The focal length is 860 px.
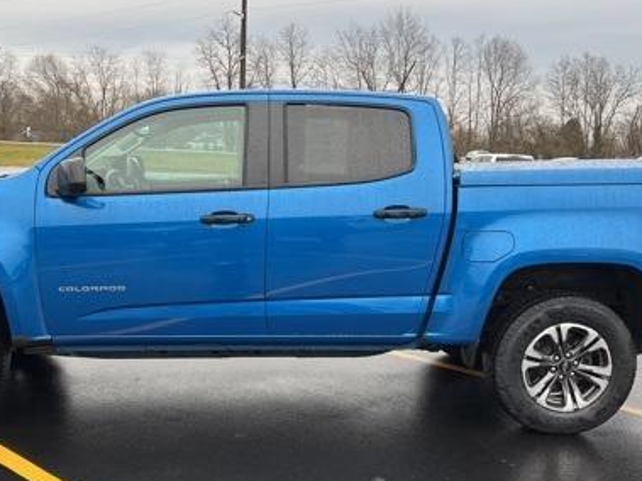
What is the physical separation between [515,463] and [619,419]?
3.96ft

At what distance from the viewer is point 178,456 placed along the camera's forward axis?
454 centimetres

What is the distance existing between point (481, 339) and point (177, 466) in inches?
79.0

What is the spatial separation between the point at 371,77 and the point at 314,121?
2888 inches

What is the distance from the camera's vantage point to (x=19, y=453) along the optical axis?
177 inches

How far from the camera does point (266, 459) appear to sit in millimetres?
4557

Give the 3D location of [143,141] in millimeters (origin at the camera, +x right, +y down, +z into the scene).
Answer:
(-1010, -562, 4848)

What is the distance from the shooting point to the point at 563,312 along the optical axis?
503 cm

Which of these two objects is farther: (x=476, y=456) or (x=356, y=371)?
(x=356, y=371)

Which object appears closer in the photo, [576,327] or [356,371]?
[576,327]

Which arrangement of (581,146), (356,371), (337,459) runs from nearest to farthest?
(337,459)
(356,371)
(581,146)

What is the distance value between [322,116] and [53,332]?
6.49ft

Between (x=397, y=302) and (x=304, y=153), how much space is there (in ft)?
3.28

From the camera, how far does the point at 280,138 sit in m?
4.89

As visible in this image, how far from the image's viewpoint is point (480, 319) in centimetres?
494

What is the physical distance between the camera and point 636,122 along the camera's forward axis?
3079 inches

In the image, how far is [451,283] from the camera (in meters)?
4.90

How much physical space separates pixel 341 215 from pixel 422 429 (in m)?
1.41

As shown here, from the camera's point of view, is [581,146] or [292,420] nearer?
[292,420]

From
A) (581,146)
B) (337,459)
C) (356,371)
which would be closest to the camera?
(337,459)

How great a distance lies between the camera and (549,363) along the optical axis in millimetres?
5061

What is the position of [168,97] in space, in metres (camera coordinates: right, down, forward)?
(-0.88, -0.83, 4.95)

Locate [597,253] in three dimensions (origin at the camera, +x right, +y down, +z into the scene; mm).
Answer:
(1544, 74, 4884)
